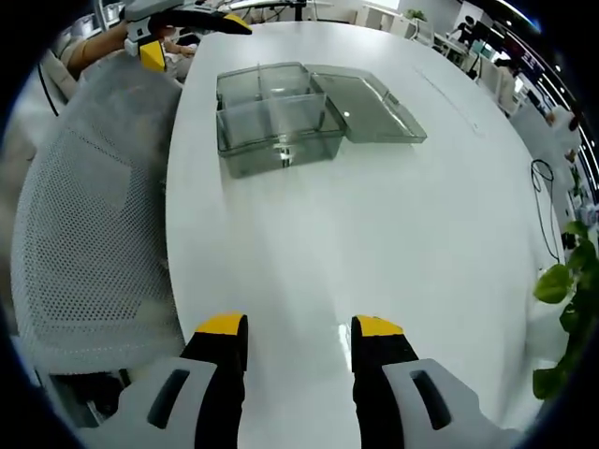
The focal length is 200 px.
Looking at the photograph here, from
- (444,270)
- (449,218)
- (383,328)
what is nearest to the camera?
(383,328)

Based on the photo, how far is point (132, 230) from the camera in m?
0.147

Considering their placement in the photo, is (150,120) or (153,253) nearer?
(153,253)

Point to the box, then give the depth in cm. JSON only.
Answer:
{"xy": [281, 117], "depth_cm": 18.5}

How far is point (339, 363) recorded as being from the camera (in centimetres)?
13.9

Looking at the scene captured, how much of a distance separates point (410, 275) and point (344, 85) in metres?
0.254

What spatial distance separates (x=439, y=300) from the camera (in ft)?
0.518

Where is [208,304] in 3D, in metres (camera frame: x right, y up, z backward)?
(-0.080, -0.066, -0.150)

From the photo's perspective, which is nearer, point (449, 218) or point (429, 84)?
point (449, 218)

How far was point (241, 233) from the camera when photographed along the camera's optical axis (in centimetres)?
17.2

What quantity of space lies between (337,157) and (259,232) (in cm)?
11.6

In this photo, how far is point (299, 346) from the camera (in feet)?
0.470

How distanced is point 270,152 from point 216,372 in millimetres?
161

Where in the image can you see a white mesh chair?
(84, 234)

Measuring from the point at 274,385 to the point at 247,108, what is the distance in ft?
0.834

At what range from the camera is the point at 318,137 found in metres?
0.157

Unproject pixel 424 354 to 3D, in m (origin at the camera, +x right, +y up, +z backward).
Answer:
(0.125, -0.127, -0.139)

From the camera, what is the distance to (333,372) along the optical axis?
13.6cm

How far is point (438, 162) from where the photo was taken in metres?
0.217
